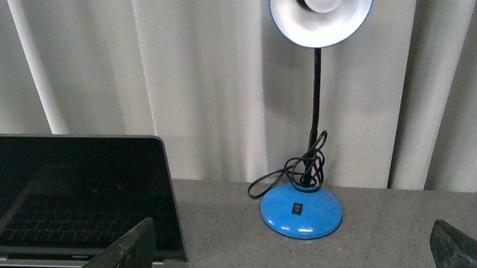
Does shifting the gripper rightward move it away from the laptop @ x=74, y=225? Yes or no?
Yes.
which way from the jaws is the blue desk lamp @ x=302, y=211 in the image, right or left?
right
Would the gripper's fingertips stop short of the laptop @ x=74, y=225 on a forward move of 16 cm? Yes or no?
Yes.
